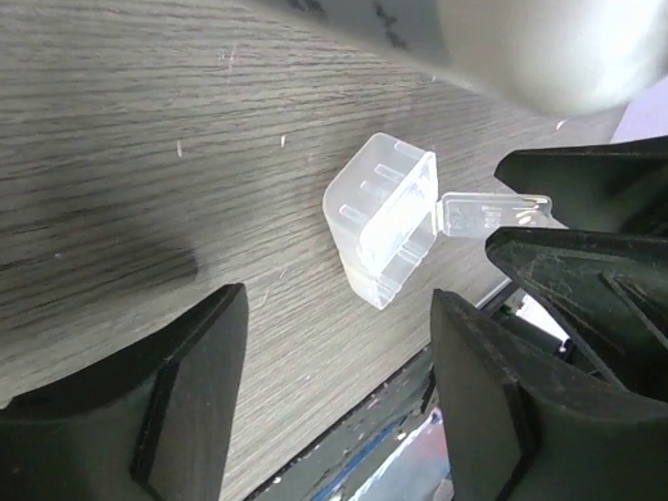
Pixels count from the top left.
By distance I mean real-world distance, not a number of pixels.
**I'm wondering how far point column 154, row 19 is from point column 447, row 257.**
Around 25.1cm.

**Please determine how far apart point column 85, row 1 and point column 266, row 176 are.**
Around 6.9cm.

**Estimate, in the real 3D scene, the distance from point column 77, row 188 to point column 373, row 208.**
Around 8.8cm.

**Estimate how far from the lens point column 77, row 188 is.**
Around 10.7cm.

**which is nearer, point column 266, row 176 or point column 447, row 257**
Point column 266, row 176.

